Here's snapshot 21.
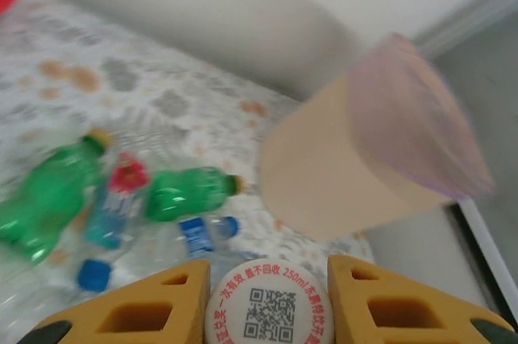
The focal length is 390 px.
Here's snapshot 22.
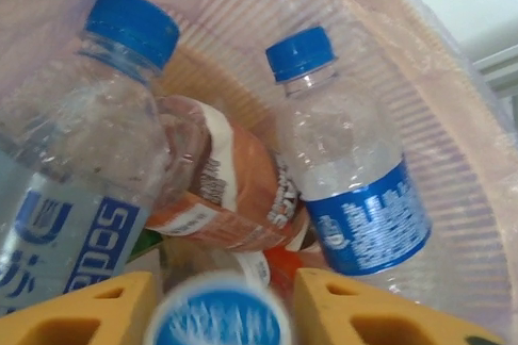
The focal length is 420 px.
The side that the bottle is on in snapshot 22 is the right.
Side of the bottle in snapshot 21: left.
